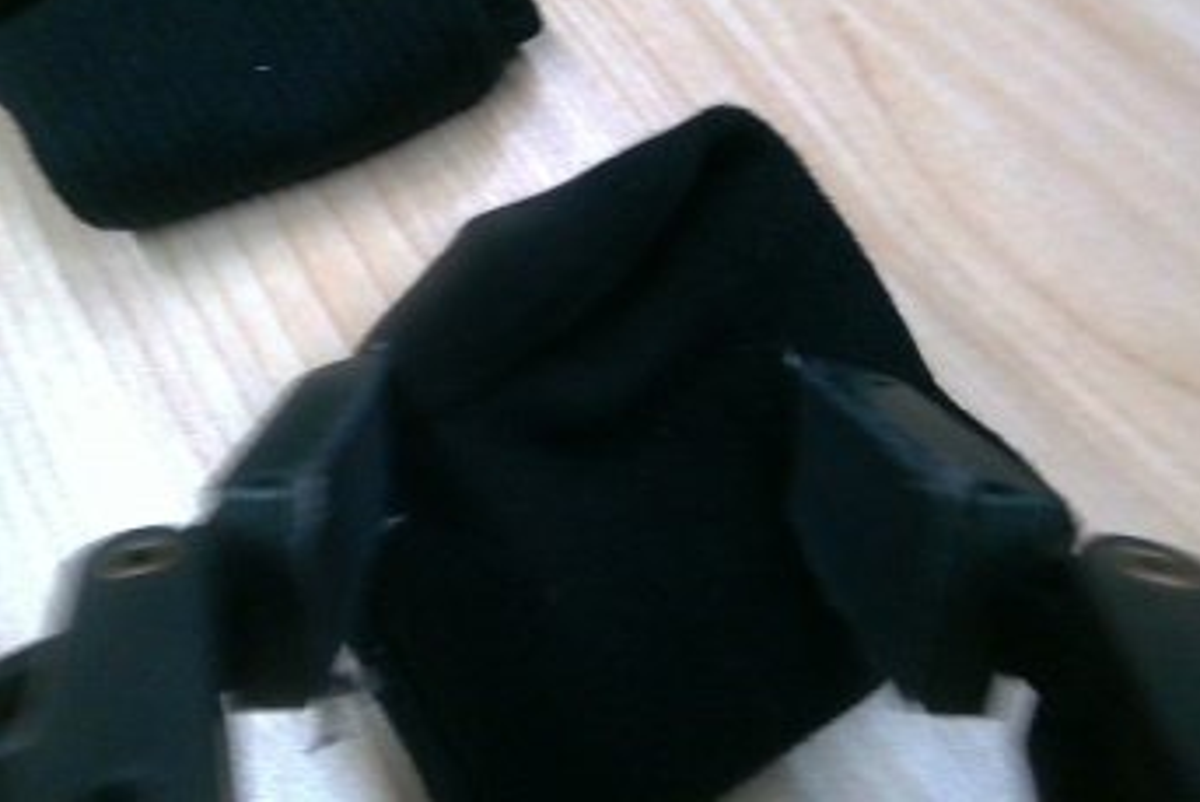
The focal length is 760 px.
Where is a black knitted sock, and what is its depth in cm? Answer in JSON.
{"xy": [610, 646], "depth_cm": 9.1}
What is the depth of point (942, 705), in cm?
6.6
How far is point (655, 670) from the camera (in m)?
0.090
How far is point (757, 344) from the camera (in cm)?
10.4
